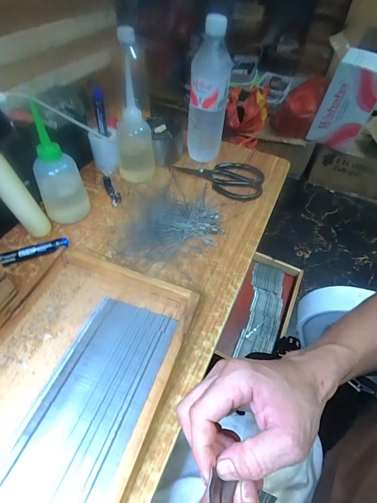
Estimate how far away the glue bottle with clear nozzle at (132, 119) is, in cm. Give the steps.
Opposite edges: (128, 26), (138, 182)
Actual size ≈ 24.8 cm
Size in the image = √((138 − 128)² + (182 − 26)²) = 156 px
Focal length ≈ 280 px
Distance from the camera = focal length × actual size / size in the image = 280 × 24.8 / 156 = 44.5 cm
